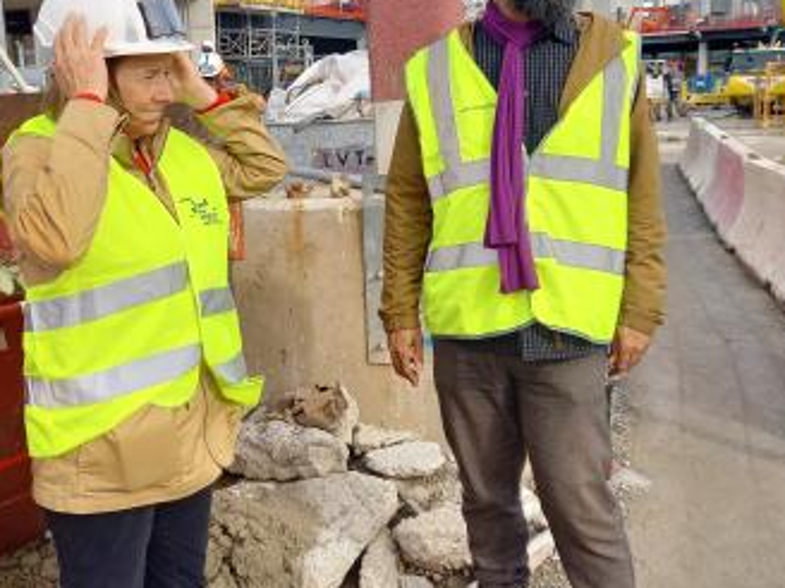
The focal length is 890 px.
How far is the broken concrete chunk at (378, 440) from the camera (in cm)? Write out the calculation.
Edges: (350, 449), (413, 431)
True size ~ 30.0 cm
Size in pixels = sqrt((413 - 350)**2 + (449 - 431)**2) = 66 px
Depth = focal length * true size / size in pixels = 890 * 30.0 / 66 = 404.5 cm
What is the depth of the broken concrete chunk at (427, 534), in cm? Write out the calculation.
Edges: (400, 556), (466, 533)
True size ~ 27.0 cm
Size in pixels = sqrt((466 - 400)**2 + (556 - 533)**2) = 70 px
Depth = focal length * true size / size in pixels = 890 * 27.0 / 70 = 343.3 cm
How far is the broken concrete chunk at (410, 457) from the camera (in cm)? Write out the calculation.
Edges: (363, 464), (446, 456)
True size ~ 36.7 cm
Size in pixels = sqrt((446 - 363)**2 + (464 - 456)**2) = 83 px
Depth = focal length * true size / size in pixels = 890 * 36.7 / 83 = 393.5 cm
